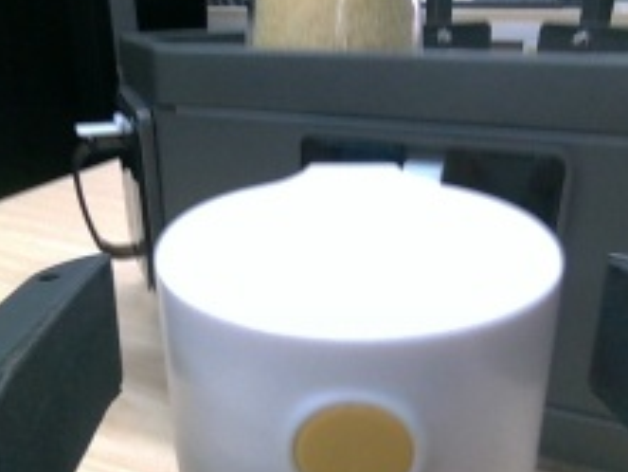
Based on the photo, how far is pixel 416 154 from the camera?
0.632 ft

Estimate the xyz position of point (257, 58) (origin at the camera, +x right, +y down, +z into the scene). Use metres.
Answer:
(-0.018, -0.058, 0.202)

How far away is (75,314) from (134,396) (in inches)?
8.09

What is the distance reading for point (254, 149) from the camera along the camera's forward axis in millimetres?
211

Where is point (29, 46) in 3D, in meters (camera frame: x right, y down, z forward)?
(-0.689, -0.458, 1.491)

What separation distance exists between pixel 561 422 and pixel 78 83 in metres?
1.613

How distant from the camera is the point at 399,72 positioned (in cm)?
18.7

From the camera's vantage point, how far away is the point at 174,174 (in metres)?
0.226

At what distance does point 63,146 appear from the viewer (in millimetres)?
1619

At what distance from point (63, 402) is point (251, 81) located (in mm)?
147

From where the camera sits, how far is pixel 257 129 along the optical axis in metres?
0.208

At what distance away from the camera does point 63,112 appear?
160.1 centimetres

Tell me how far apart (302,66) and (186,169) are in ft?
0.190

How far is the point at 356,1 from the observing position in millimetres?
204

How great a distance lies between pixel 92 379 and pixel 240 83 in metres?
0.139

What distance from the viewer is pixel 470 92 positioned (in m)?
0.182

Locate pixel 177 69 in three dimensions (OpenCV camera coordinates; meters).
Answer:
(-0.047, -0.057, 0.213)

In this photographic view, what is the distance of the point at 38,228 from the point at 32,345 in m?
0.449
